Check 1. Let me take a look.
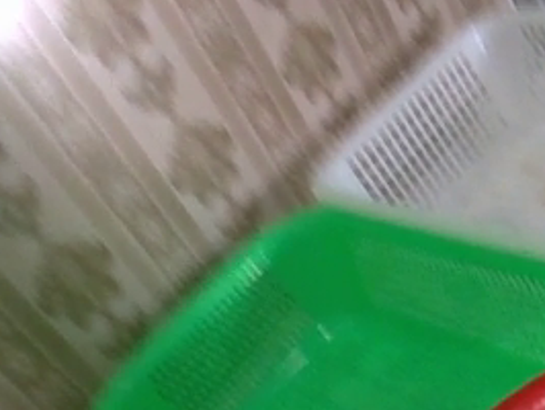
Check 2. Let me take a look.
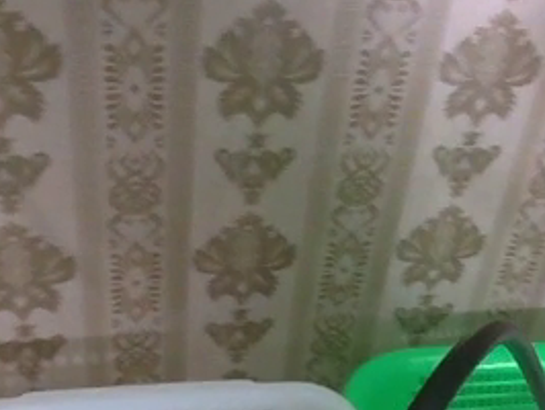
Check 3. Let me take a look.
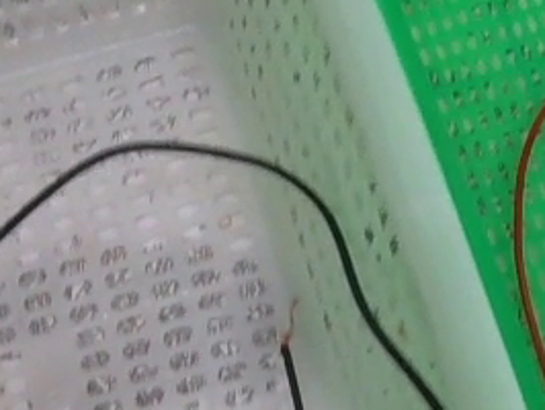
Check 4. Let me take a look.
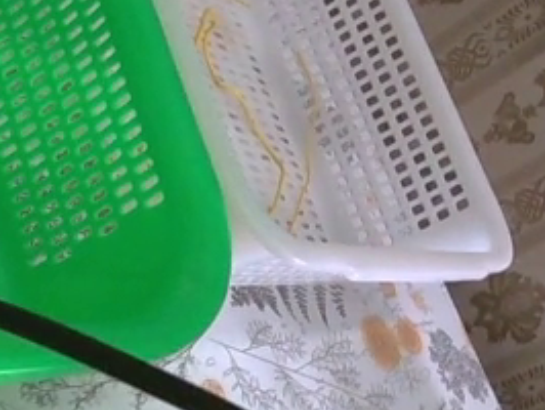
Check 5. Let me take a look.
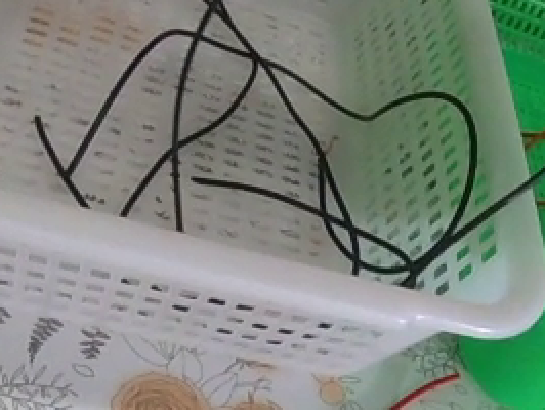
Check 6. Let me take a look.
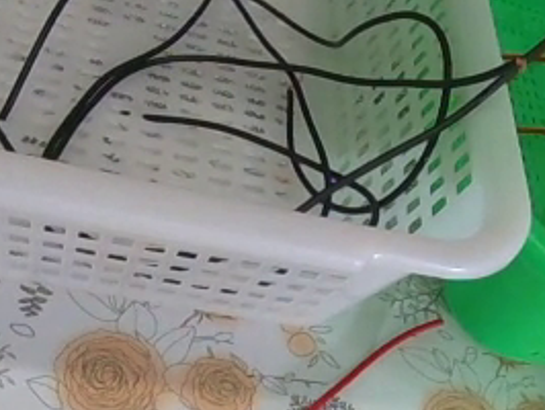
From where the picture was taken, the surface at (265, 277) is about 26.9cm away.
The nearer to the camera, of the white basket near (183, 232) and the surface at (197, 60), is the white basket near (183, 232).
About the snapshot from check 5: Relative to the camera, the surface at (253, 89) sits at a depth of 47.2cm.
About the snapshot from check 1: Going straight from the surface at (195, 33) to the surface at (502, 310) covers 32.4cm.
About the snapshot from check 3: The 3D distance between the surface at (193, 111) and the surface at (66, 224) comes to 6.8cm.
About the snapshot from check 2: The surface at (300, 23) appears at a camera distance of 44.9cm.
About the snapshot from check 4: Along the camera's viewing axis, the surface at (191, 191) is 30.3cm out.
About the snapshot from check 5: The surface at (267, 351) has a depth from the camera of 32.5cm.
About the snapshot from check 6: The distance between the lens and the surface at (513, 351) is 34.2cm.
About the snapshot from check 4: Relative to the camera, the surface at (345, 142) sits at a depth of 55.7cm.
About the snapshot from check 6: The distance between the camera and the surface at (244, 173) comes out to 37.4cm.
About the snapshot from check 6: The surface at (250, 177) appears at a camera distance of 37.4cm.
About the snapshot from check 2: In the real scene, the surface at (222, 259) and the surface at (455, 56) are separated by 19.3cm, point to point.
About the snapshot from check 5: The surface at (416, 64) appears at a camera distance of 43.5cm.
